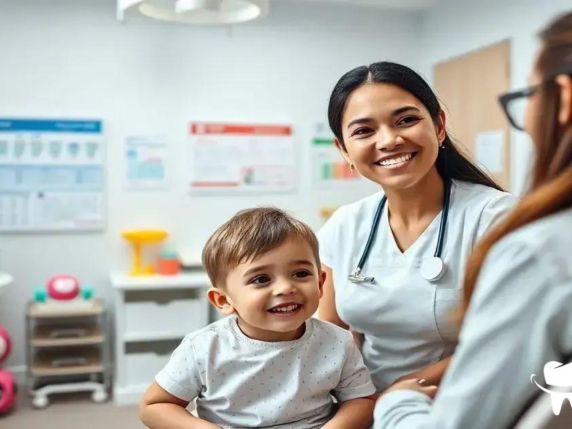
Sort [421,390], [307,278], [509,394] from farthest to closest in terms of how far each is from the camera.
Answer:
[307,278] → [421,390] → [509,394]

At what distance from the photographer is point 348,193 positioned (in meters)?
4.40

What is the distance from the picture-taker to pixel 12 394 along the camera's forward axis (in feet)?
11.6

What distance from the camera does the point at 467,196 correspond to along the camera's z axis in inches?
60.0

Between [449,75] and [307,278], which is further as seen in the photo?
[449,75]

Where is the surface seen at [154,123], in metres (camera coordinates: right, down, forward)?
(-0.77, -0.53, 4.09)

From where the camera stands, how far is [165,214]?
4.13 metres

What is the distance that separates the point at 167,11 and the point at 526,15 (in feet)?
5.75

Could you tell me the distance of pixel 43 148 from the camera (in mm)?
3946

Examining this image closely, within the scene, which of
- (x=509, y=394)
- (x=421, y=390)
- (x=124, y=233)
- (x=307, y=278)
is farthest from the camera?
(x=124, y=233)

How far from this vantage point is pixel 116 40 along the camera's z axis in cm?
403

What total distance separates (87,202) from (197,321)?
94 centimetres

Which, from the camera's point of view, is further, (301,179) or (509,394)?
(301,179)

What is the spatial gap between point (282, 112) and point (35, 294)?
1765 mm

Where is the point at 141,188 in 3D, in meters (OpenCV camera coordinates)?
(-0.84, -0.15, 4.09)

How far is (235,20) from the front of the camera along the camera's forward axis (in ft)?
10.4

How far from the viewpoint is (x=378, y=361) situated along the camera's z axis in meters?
1.55

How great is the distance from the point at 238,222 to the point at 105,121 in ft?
9.42

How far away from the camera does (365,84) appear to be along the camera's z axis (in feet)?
4.93

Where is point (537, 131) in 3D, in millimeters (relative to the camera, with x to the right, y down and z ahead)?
(293, -97, 804)

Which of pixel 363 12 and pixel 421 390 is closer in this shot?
pixel 421 390

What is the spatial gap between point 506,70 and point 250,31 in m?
1.54

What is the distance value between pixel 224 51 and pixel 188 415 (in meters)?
3.17
